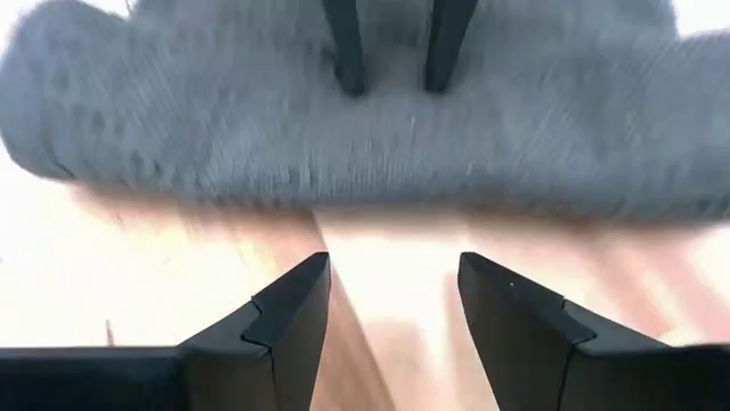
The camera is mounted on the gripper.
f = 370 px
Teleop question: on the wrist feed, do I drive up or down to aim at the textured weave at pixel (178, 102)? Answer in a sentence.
It's up.

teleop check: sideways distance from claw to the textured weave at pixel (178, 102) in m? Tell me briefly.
0.084 meters left, more or less.

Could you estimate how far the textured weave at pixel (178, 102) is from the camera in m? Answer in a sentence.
It's 0.144 meters away.

